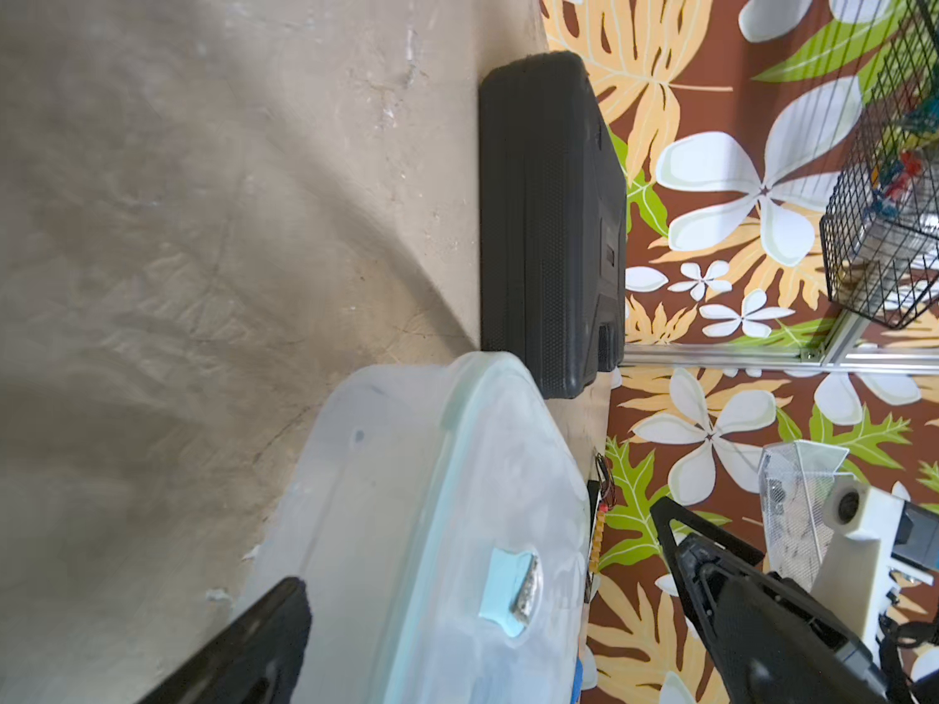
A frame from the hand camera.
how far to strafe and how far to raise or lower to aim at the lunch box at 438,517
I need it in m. Left by 0.021 metres, up by 0.010 metres.
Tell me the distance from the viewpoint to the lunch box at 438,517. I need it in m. 0.104 metres.
